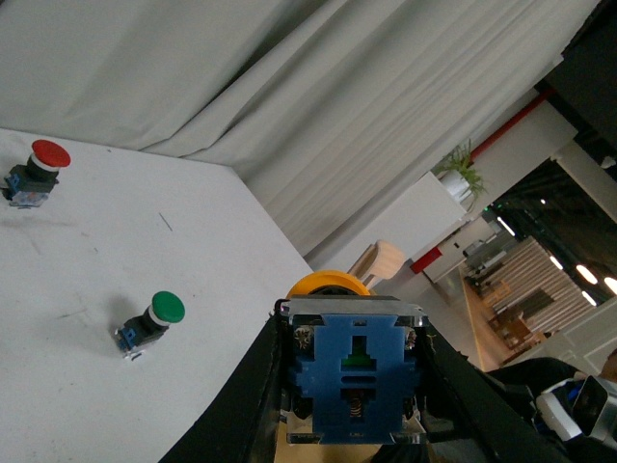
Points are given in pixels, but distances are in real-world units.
Input: The spot at (428,104) and the spot at (303,409): distance?
Output: 123.5 cm.
Input: The spot at (225,412) and the spot at (318,313): distance?
Output: 3.0 cm.
Input: The spot at (362,276) and the spot at (375,321): distance?
Output: 130.7 cm.
Input: Who's farther from the camera here, the spot at (318,313) or the spot at (306,110)?
Output: The spot at (306,110).
Input: which one is more distant the spot at (428,104) or the spot at (225,412)
Output: The spot at (428,104).
Input: Tell me whether the spot at (375,321) is closer to the camera than the spot at (362,276).
Output: Yes.
Input: What's the z-distance of the spot at (303,409) from the camera?
Output: 8.9 cm.
